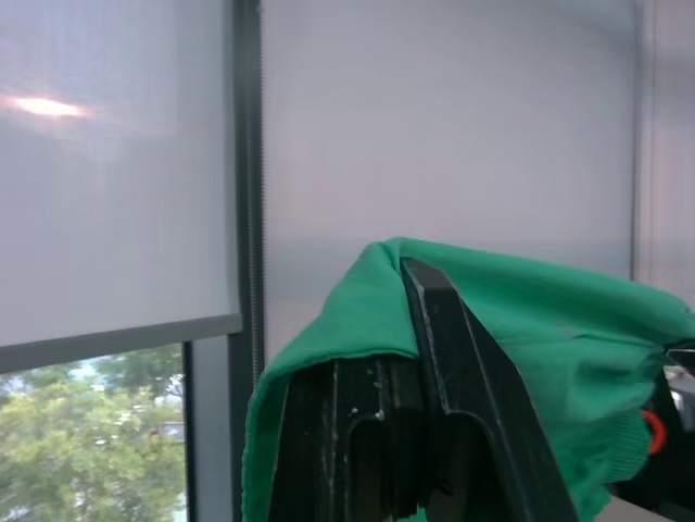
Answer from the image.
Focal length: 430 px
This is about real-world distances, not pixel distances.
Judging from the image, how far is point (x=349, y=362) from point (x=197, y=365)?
29.4 inches

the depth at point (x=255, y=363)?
27.6 inches

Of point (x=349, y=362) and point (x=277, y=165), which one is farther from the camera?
point (x=277, y=165)

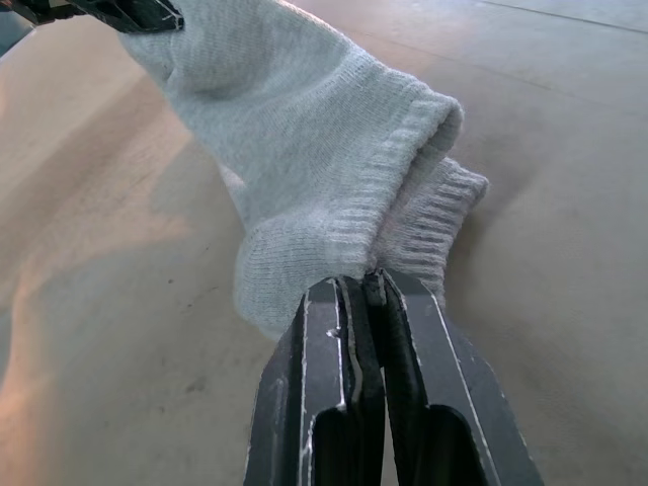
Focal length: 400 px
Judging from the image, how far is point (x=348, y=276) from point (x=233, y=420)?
2.7 inches

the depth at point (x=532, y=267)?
4.4 inches

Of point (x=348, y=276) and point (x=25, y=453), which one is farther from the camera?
point (x=25, y=453)

